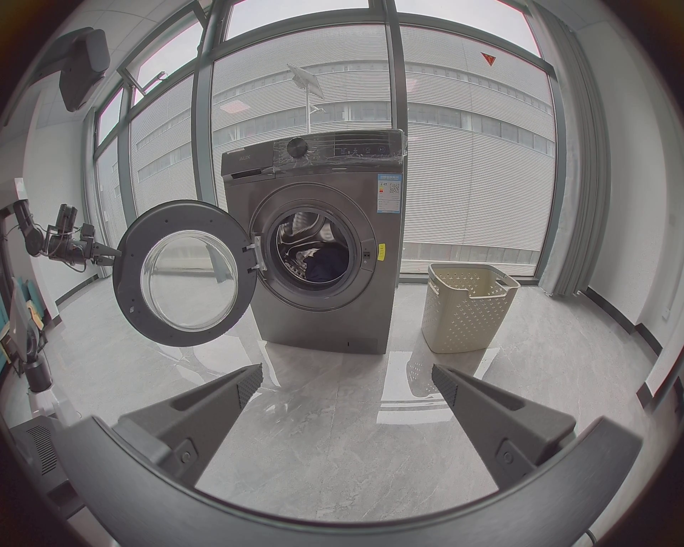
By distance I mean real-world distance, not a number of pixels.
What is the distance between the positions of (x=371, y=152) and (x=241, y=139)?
1274 mm

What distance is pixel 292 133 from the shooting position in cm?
106.0

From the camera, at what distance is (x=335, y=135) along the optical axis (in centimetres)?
44.2

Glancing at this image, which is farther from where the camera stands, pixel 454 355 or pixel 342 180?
pixel 454 355

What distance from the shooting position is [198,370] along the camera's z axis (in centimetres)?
65.0

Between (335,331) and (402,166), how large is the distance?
0.633 m

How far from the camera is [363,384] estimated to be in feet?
2.126

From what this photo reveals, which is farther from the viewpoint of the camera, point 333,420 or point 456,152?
point 456,152

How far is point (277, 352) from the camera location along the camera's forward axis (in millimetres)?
799

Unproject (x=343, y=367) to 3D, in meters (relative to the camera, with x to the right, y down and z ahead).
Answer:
(0.001, 0.396, 0.724)

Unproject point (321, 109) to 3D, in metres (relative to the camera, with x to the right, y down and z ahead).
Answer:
(-0.143, -1.088, 0.971)

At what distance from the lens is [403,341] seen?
0.845m

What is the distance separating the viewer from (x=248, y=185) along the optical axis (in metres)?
0.528

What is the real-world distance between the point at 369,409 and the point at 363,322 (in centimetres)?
31.8

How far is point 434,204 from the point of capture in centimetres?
113.6

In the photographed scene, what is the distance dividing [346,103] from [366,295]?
1221 millimetres

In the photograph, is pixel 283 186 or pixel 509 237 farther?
pixel 509 237
